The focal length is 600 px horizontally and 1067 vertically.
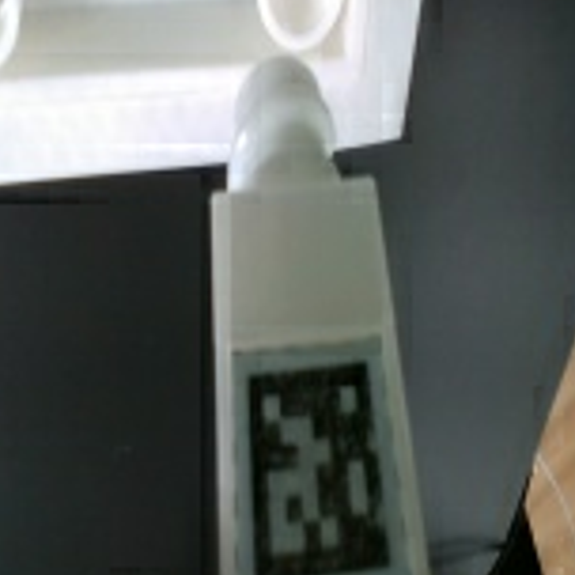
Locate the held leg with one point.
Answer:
[315,433]

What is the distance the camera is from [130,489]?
38.1 centimetres

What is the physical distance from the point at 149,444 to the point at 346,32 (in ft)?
0.66

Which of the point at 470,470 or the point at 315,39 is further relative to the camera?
the point at 470,470

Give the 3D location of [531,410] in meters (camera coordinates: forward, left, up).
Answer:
(0.409, -0.168, -0.048)

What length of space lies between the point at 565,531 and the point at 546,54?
2.11 meters

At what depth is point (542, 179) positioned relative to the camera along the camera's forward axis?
0.32m

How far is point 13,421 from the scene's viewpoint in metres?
0.34

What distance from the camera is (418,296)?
0.34 m

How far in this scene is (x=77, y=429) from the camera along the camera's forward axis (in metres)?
0.35

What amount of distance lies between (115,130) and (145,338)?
10.6 cm

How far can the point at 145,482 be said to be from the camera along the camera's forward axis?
0.38 m

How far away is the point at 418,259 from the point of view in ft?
1.08

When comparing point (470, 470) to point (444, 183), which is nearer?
point (444, 183)

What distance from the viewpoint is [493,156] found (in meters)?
0.31

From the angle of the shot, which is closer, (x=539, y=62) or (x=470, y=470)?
(x=539, y=62)

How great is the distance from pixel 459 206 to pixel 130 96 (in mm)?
176

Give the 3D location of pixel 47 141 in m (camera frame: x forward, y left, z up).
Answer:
(0.232, 0.092, 0.031)

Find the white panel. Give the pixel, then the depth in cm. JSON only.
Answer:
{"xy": [134, 35], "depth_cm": 23.6}
